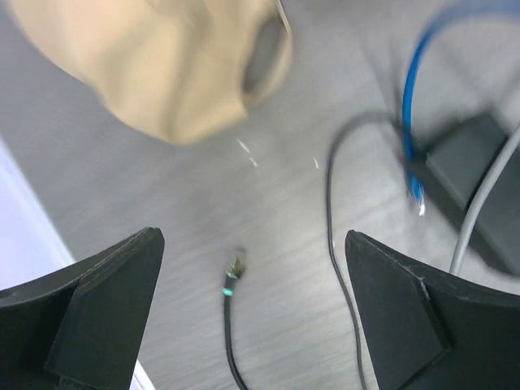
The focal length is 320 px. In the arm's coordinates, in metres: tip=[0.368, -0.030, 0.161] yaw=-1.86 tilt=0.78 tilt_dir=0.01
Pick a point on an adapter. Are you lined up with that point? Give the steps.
Adapter: pixel (452, 166)
Spot straight below the gripper: (299, 195)
Offset right in the picture: about 0.109 m
Offset up in the picture: about 0.030 m
Picture right, in the arm's axes = (cos(yaw), sin(yaw)) = (cos(-1.86), sin(-1.86)) = (-0.285, -0.958)
Picture up, in the arm's axes = (-sin(yaw), cos(yaw)) = (0.958, -0.285)
Move = offset right * picture right + offset up * picture up = 0.109 * (-0.285, -0.958) + 0.030 * (0.958, -0.285) = (-0.002, -0.113) m
Goal = tip + move = (0.368, -0.030) + (-0.002, -0.113) = (0.366, -0.143) m
Length of the move = sqrt((-0.002)^2 + (-0.113)^2) = 0.113 m
Lined up (within 0.02 m)? 0.113 >= 0.02, so no
